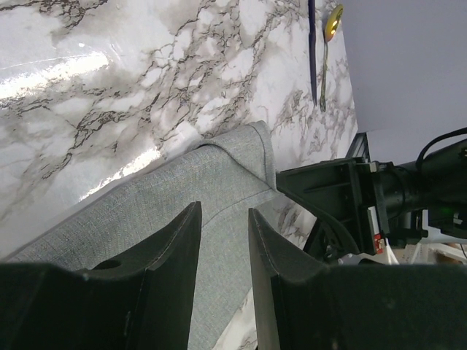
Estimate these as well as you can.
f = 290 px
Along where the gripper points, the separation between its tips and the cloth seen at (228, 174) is 95 mm.
